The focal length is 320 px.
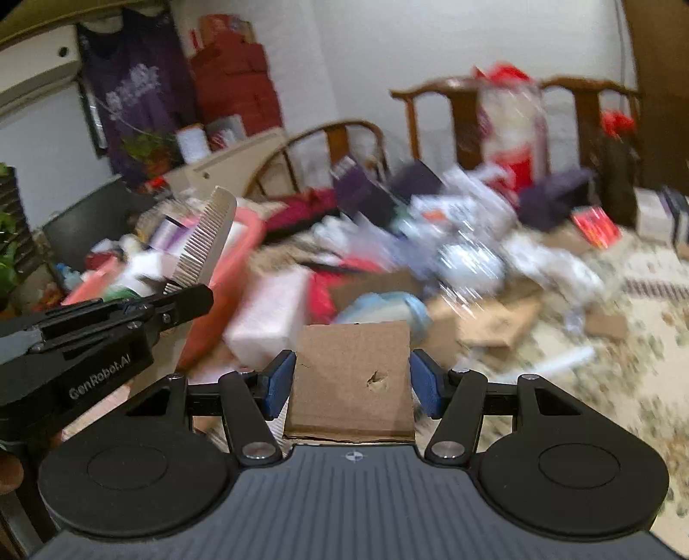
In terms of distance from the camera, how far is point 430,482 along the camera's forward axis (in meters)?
0.047

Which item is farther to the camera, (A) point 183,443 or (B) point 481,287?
(B) point 481,287

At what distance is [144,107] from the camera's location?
1314 mm

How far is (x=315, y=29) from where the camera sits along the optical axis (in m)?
1.209

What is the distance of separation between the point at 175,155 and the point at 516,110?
4.817ft

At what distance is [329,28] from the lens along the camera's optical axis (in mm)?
1179

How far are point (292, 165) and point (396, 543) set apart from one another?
5.476ft

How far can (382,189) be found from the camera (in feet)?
1.358

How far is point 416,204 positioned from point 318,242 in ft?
0.531

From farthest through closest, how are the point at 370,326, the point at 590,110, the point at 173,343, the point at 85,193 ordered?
the point at 85,193
the point at 590,110
the point at 173,343
the point at 370,326

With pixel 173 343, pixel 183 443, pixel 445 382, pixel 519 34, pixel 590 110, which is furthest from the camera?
pixel 519 34

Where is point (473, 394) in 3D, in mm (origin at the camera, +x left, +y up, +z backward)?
(-32, -31, -79)

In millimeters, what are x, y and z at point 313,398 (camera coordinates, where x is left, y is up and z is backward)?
(17, -48, -121)

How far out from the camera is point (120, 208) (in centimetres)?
113.9

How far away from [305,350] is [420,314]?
0.153m

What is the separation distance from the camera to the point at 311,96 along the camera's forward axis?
56.88 inches

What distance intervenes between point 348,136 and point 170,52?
1254mm

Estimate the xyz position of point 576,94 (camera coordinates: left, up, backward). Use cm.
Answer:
(-75.4, 62.8, -76.8)

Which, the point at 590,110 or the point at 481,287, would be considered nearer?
the point at 481,287

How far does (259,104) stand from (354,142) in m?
0.535

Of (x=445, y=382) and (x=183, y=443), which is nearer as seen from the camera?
(x=183, y=443)

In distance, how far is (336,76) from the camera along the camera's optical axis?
133.8 cm

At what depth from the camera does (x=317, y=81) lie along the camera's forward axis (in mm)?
1386
